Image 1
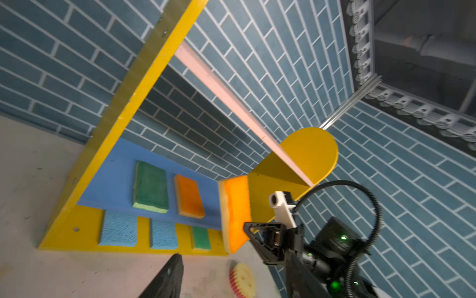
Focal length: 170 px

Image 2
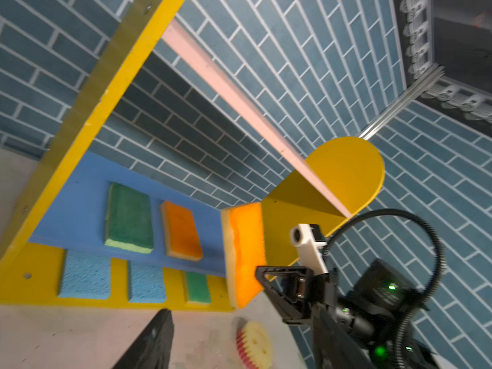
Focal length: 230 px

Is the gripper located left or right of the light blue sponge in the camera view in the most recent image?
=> right
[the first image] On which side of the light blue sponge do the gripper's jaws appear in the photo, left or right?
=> right
